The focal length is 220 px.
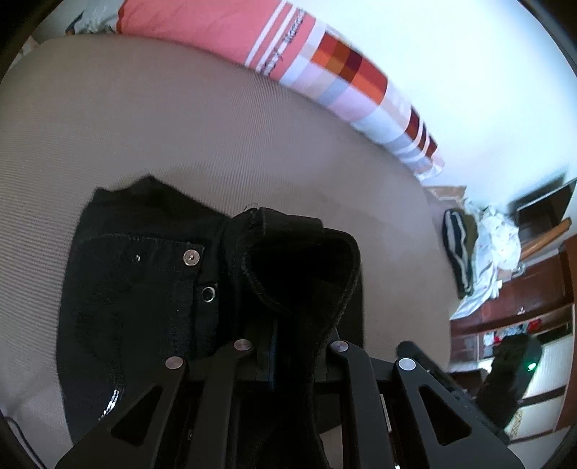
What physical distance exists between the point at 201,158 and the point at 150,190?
7.5 cm

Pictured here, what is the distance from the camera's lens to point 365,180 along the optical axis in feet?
1.294

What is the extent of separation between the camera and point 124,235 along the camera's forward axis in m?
0.130

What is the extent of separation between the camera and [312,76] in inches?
12.49

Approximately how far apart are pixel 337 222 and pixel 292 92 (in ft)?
0.912

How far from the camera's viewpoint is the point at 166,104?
204 millimetres

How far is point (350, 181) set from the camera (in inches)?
14.17

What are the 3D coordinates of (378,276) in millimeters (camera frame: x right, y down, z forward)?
(135, 50, 317)

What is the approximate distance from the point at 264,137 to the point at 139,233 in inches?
8.21

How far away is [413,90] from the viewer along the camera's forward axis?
0.391 m

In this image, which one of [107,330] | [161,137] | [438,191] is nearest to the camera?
[107,330]

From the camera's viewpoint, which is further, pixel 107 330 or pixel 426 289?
pixel 426 289

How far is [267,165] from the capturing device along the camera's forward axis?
0.263m

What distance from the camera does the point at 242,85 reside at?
292 millimetres

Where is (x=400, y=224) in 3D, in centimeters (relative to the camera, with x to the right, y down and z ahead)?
(23.3, -3.9, 42.4)

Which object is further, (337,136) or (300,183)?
(337,136)

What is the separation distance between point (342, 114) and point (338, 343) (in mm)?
467
